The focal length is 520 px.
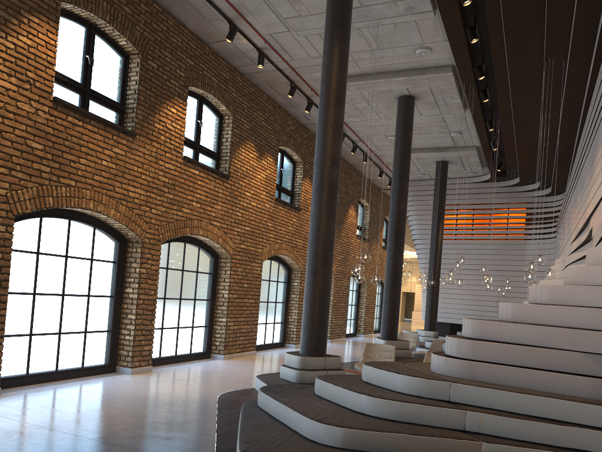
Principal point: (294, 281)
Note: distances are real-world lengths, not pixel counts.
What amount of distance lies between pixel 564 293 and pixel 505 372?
846 mm

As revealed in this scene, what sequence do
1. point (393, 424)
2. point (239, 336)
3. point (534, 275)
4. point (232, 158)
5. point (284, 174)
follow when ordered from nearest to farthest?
point (393, 424)
point (534, 275)
point (232, 158)
point (239, 336)
point (284, 174)

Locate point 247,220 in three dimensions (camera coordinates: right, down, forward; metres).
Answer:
(-1.08, -1.38, 11.69)

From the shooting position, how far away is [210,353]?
11.2m

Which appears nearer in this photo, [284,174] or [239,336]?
[239,336]

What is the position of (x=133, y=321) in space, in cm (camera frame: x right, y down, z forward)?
(-266, 65, 856)

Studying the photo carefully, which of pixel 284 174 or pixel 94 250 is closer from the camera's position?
pixel 94 250

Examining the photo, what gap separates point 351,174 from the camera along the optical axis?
18.2 metres

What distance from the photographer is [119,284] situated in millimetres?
8596

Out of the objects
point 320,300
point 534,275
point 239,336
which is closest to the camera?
point 320,300

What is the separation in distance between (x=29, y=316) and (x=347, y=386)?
15.8ft

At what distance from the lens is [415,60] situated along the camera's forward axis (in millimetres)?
9875

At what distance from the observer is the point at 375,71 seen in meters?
10.5

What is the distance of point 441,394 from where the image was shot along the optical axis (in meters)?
4.37

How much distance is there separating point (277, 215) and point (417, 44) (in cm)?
530

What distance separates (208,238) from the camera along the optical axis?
1036 cm

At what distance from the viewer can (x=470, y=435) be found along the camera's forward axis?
4.06 metres

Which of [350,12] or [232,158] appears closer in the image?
[350,12]

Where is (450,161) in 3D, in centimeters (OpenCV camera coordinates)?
(485, -375, 1614)

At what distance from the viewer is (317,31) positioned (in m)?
8.81

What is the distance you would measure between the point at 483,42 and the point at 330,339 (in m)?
10.5

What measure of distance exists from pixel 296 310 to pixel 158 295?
5.66 meters

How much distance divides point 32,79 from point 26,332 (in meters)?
3.32
